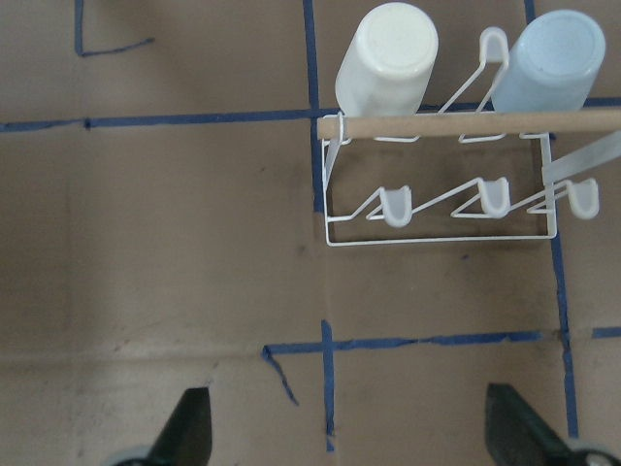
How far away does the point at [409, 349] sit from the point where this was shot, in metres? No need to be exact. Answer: 0.45 m
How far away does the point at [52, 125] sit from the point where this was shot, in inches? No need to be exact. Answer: 18 in
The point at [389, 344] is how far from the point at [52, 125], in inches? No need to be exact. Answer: 16 in
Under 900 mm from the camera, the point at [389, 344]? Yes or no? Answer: Yes
